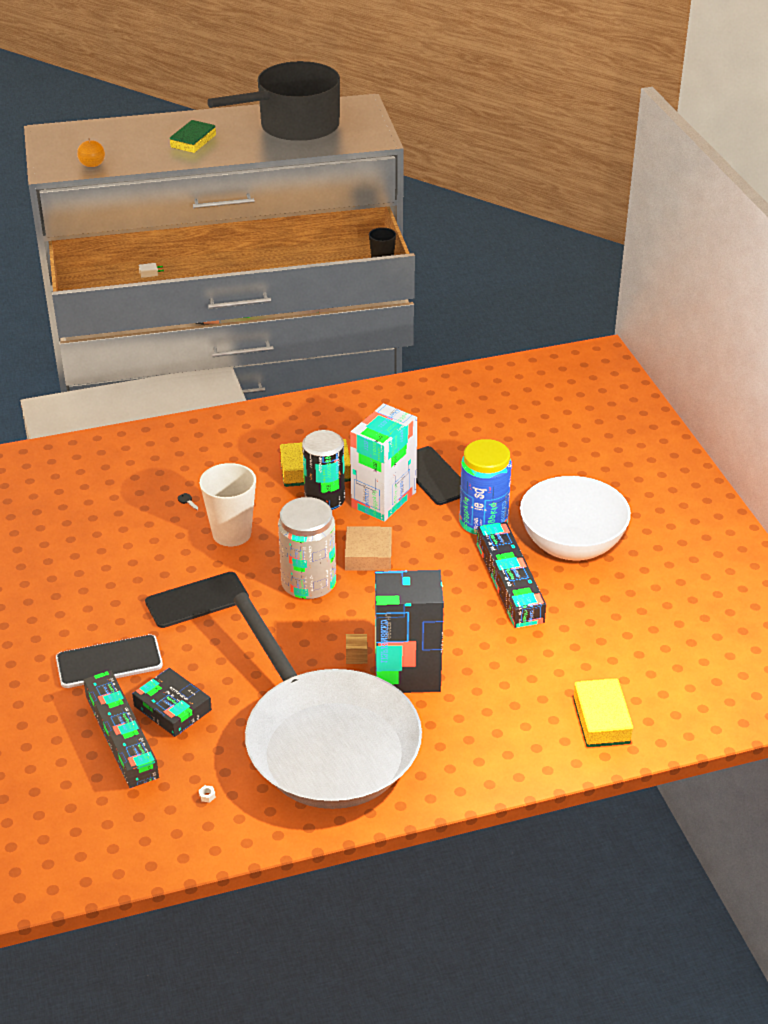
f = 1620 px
How far is the bowl @ x=574, y=516 from where the picture was taken? (in feet)
8.6 ft

How much distance separates the camera from the phone @ x=194, y=599? (in feet)
8.1 ft

Using depth, how far is the bowl @ x=574, y=516 from the phone @ x=194, y=599? (in feet)
2.0 ft

What's the distance from my viewpoint to the box @ x=511, y=575? (in feet)
8.1 ft

Along the viewing direction, how far away is the point at x=122, y=697? (in feet)
7.4 ft

From this vantage point, how far off is the point at x=582, y=726? (in feet)
7.4 ft

How much greater is the camera distance to the point at x=469, y=216 than to the point at x=652, y=438? (in feet)
7.4 ft

